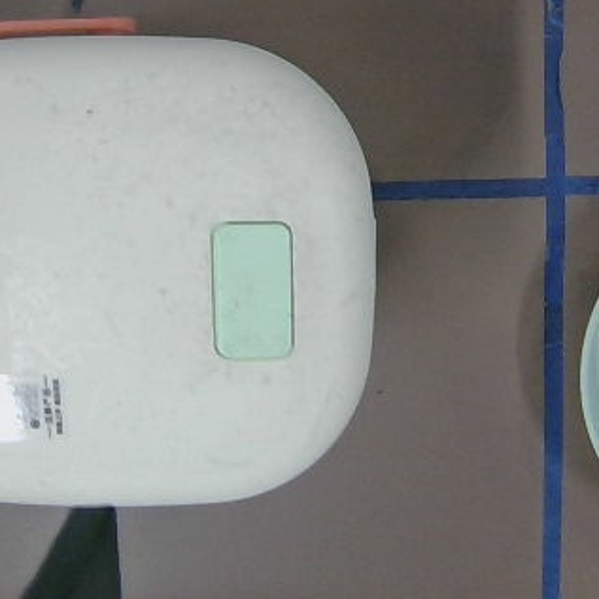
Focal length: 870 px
Estimate the physical length of the button at (250, 252) from the picture. In m, please. Number only.
=> 0.044
need width of the button at (250, 252)
In m, please. Number only.
=> 0.025
